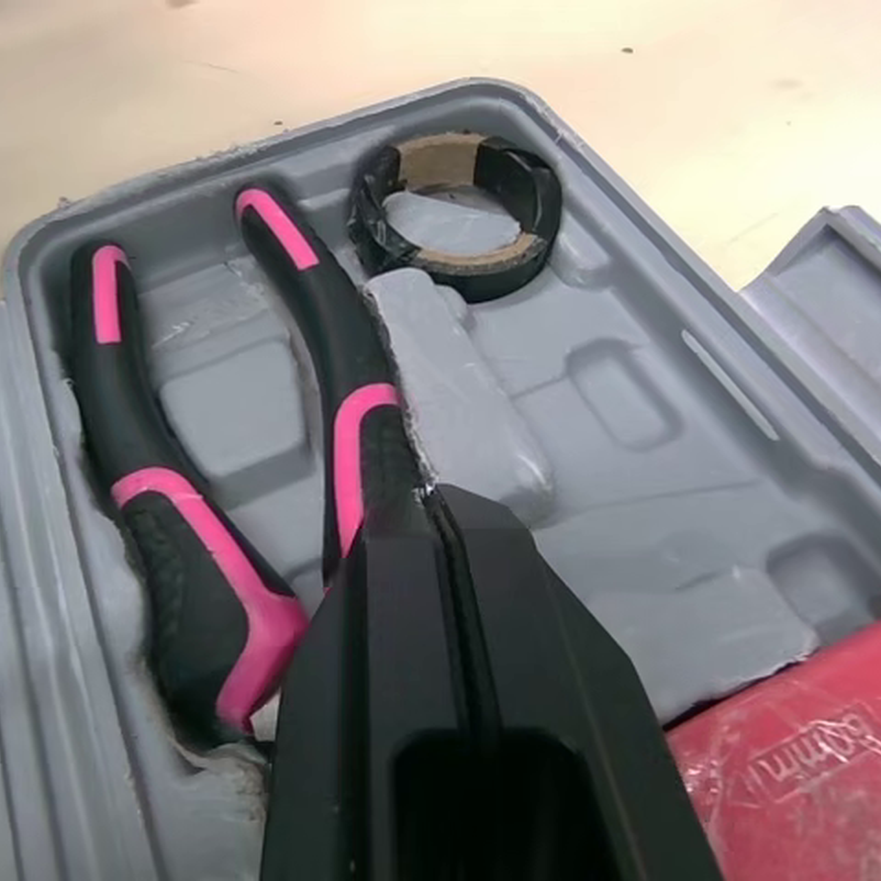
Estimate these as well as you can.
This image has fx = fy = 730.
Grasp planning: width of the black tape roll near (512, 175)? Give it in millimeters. 44 millimeters
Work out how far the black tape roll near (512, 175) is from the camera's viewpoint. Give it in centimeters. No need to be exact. 16 centimeters
